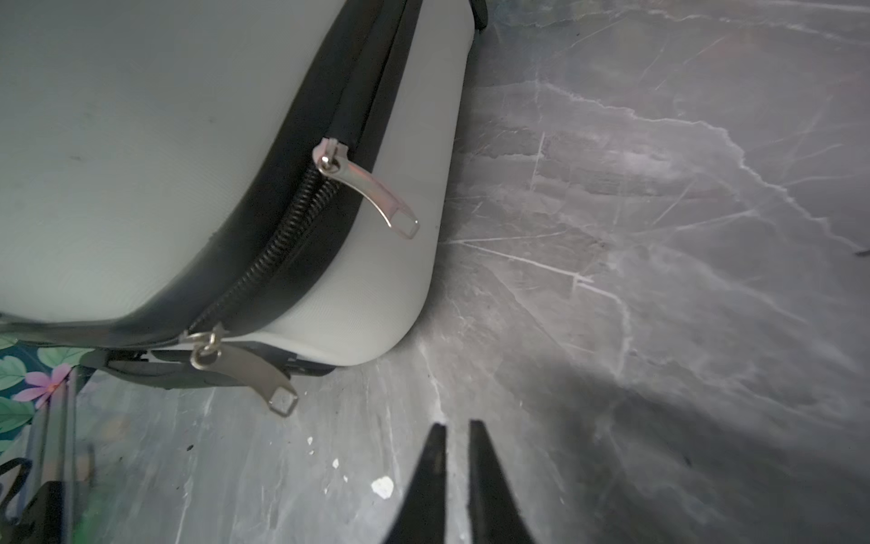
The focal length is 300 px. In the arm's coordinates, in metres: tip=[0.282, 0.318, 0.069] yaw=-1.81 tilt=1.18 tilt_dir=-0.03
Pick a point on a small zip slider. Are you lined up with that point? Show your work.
Small zip slider: at (333, 163)
Where the gripper would land if lowered vertically: (505, 459)
Offset right in the image ≈ -0.015 m
Offset up in the image ≈ 0.068 m
Image right, in the arm's axes = (cos(yaw), sin(yaw)) = (cos(-1.81), sin(-1.81)) = (-0.237, -0.972)
Image up, in the arm's axes = (-sin(yaw), cos(yaw)) = (0.972, -0.237)
Move = offset right · image right + offset up · image up = -0.015 · (-0.237, -0.972) + 0.068 · (0.972, -0.237) = (0.070, -0.002) m
Goal = tip + move = (0.282, 0.318) + (0.070, -0.002) = (0.352, 0.316) m
Length of the move = √(0.070² + (-0.002)²) = 0.070 m
Lined up (within 0.02 m)? 0.070 ≥ 0.02, so no
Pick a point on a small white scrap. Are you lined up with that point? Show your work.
Small white scrap: at (382, 486)
Where the gripper would land if lowered vertically: (505, 459)
Offset right in the image ≈ -0.066 m
Offset up in the image ≈ -0.007 m
Image right, in the arm's axes = (cos(yaw), sin(yaw)) = (cos(-1.81), sin(-1.81)) = (-0.237, -0.972)
Image up, in the arm's axes = (-sin(yaw), cos(yaw)) = (0.972, -0.237)
Move = offset right · image right + offset up · image up = -0.066 · (-0.237, -0.972) + (-0.007) · (0.972, -0.237) = (0.009, 0.066) m
Goal = tip + move = (0.282, 0.318) + (0.009, 0.066) = (0.291, 0.384) m
Length of the move = √(0.009² + 0.066²) = 0.067 m
Lined up (within 0.02 m)? 0.067 ≥ 0.02, so no
